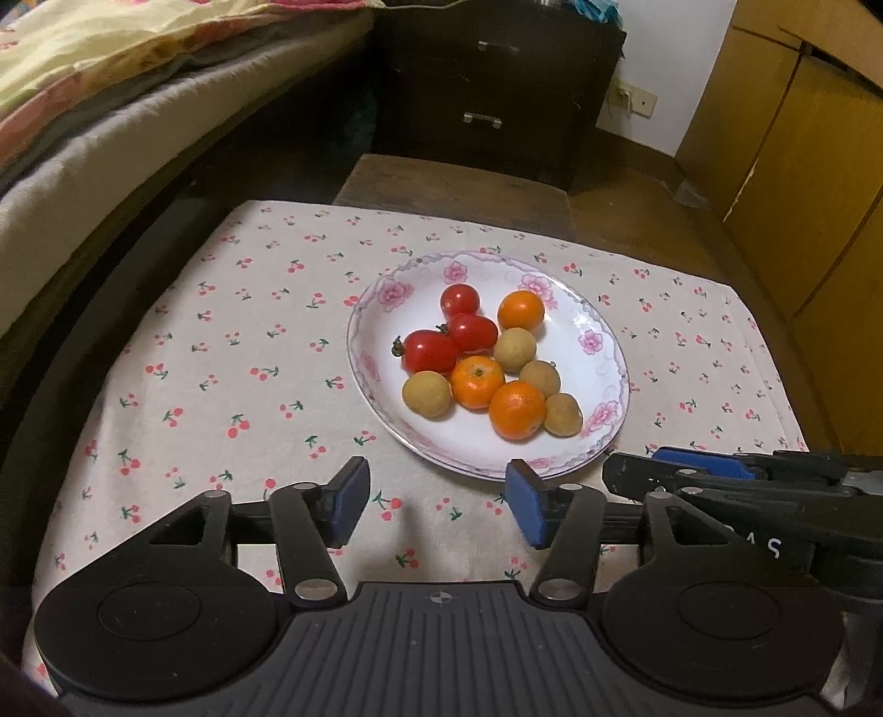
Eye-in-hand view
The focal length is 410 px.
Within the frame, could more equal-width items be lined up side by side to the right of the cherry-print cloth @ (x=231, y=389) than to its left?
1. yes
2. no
1. yes
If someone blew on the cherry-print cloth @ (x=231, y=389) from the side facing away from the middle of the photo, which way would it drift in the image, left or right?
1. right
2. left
1. right
